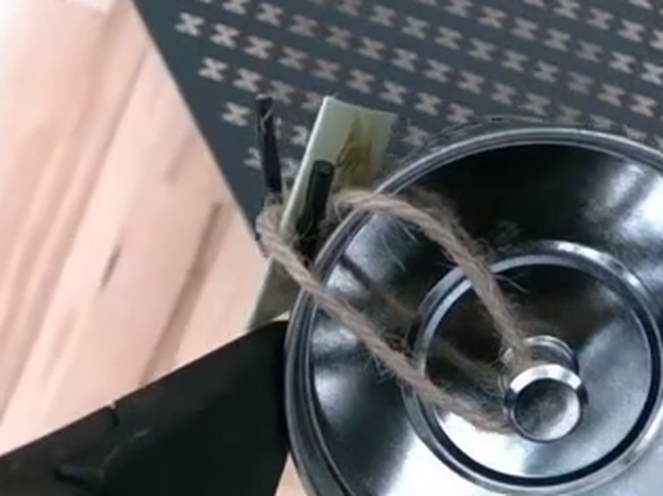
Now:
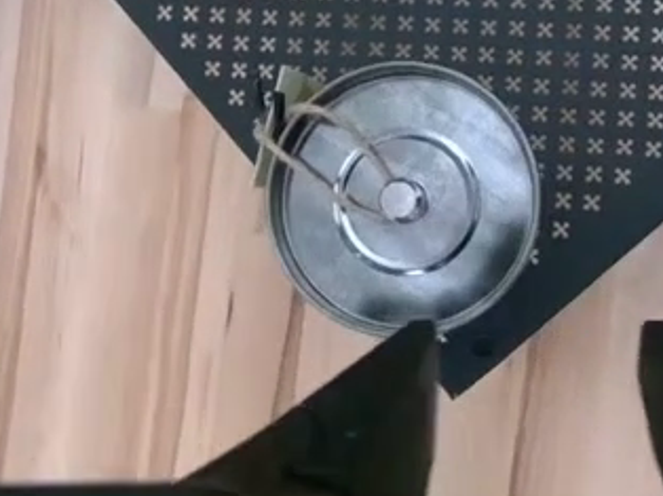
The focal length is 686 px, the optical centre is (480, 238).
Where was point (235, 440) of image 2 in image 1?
[82, 415]
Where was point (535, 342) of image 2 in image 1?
hidden
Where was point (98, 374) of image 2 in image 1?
out of view
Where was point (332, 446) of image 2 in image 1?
on the gripper
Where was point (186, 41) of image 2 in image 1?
out of view
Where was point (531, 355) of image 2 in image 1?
hidden
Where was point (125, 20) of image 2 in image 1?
out of view
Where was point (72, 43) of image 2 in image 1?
out of view
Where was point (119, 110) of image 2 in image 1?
out of view
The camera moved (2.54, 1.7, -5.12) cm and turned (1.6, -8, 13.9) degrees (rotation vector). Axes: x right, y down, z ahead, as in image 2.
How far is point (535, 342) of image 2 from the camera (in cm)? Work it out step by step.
Match in image 1: hidden, so can't triangulate
Depth ~ 40.7 cm
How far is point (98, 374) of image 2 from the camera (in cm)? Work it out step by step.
Match in image 1: out of view, so can't triangulate
Depth ~ 42.6 cm
